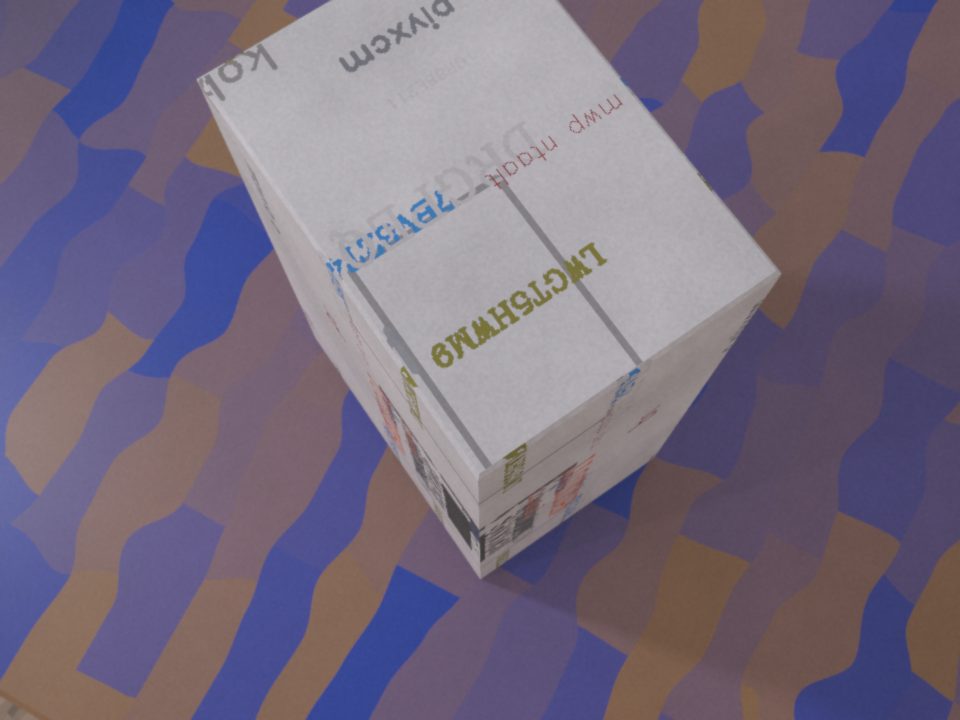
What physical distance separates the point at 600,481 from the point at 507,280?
0.125 m

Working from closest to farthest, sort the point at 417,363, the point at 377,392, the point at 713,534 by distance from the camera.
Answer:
the point at 417,363, the point at 377,392, the point at 713,534

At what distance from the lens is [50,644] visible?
1.091 ft

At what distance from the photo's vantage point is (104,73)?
15.18 inches

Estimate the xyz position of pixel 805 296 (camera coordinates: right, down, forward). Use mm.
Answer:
(102, -20, 362)

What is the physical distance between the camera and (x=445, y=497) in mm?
270

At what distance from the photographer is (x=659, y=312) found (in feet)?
0.641

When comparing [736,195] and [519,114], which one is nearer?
[519,114]

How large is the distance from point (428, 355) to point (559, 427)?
2.5cm

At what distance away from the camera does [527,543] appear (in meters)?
0.332

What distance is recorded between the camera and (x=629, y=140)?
0.671 ft

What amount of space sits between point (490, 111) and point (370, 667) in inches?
7.28

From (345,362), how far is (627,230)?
0.122 meters

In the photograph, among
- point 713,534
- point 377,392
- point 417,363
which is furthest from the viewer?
point 713,534

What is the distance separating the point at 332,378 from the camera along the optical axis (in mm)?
355

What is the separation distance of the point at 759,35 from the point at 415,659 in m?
0.233

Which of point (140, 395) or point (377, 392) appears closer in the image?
point (377, 392)

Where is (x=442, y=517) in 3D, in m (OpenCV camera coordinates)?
(-0.011, 0.044, 0.324)

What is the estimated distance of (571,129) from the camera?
0.673 feet

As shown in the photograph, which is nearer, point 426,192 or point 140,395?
point 426,192

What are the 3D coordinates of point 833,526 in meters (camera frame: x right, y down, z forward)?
(0.105, 0.049, 0.342)

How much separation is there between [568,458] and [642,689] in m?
0.125

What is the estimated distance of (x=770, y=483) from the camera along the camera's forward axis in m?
0.345
